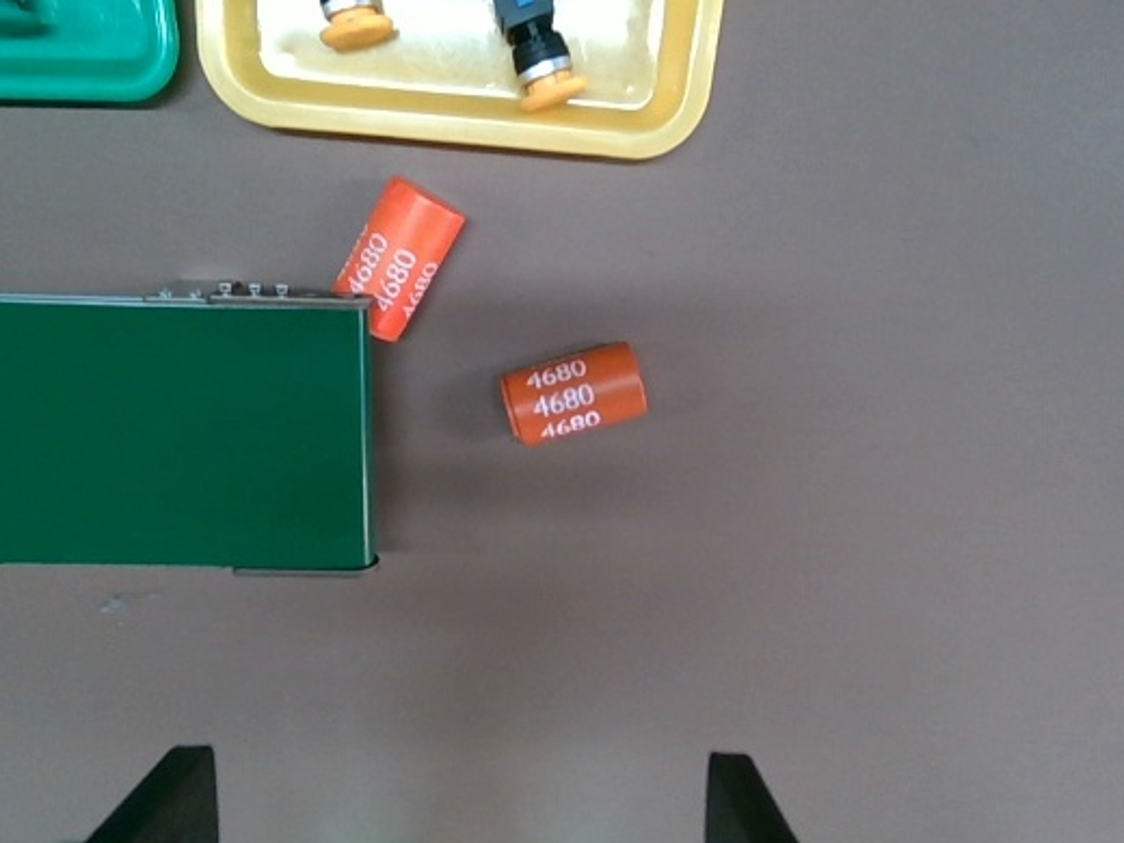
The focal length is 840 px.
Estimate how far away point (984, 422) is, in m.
0.543
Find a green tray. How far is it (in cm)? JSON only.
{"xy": [102, 37], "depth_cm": 44.0}
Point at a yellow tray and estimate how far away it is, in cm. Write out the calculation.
Position in the image: (636, 5)
Edge pixels: (199, 52), (714, 52)
Apparent span = 714 − 199 = 515 px
Real span ≈ 26.5 cm
Distance = focal length × real span ÷ apparent span = 840 × 26.5 ÷ 515 = 43.2 cm
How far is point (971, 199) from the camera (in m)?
0.491
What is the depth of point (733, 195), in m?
0.484
